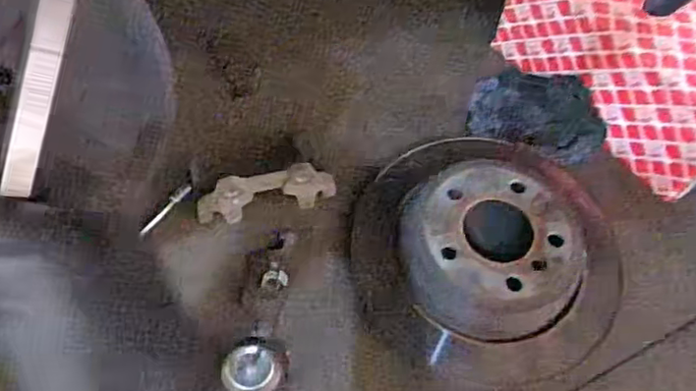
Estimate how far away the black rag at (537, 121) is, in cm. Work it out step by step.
Edges: (474, 90), (607, 131)
Actual size ≈ 17.5 cm
Size in the image = √((607 - 474)² + (131 - 90)²) = 139 px
Focal length ≈ 640 px
Depth = focal length × actual size / size in the image = 640 × 17.5 / 139 = 80.6 cm
